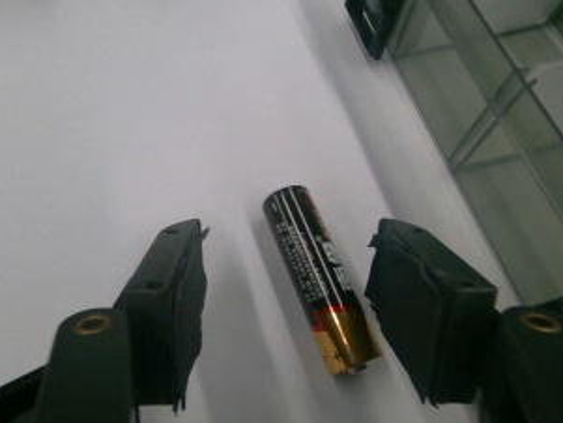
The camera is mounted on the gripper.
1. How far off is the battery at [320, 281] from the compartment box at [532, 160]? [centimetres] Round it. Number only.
5
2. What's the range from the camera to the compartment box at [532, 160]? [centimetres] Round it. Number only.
9
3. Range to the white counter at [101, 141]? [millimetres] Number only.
134
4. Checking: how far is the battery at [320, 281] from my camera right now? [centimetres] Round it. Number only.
10
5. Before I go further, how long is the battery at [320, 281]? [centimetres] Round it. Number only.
5
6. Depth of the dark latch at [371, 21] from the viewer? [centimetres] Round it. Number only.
13
